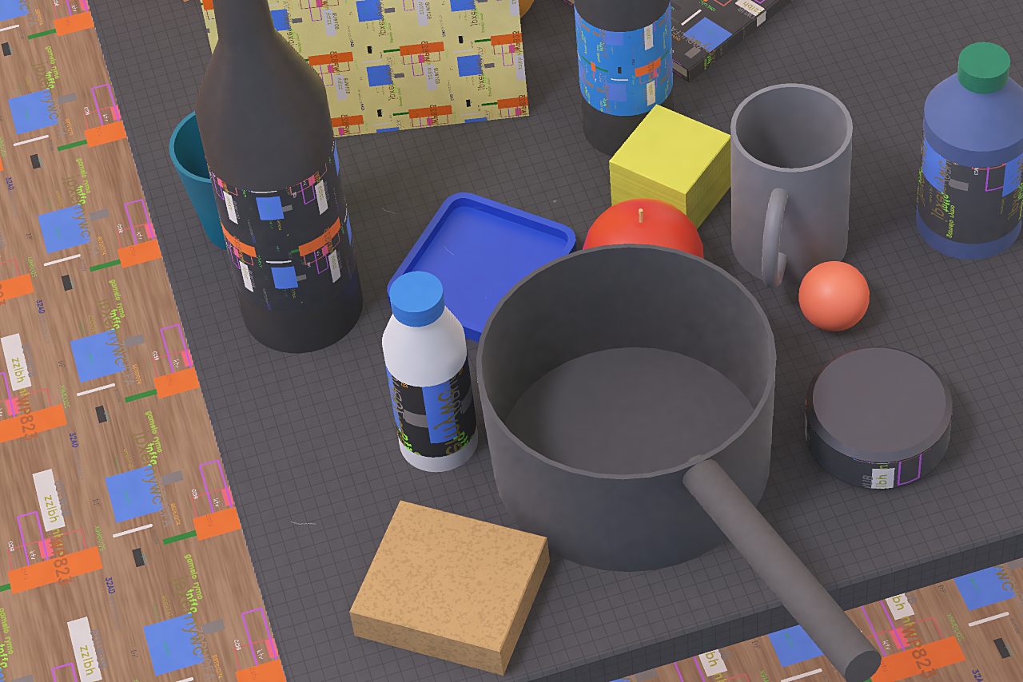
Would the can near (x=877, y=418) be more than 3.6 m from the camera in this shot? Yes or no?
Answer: No.
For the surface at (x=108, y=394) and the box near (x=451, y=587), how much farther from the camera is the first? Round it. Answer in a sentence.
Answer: Taking the box near (x=451, y=587) as the reference, the surface at (x=108, y=394) is farther away by 1.3 m.
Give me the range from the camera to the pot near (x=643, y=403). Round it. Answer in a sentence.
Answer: Relative to the camera, the pot near (x=643, y=403) sits at a depth of 1.6 m.
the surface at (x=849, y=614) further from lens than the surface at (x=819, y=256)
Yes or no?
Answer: Yes.
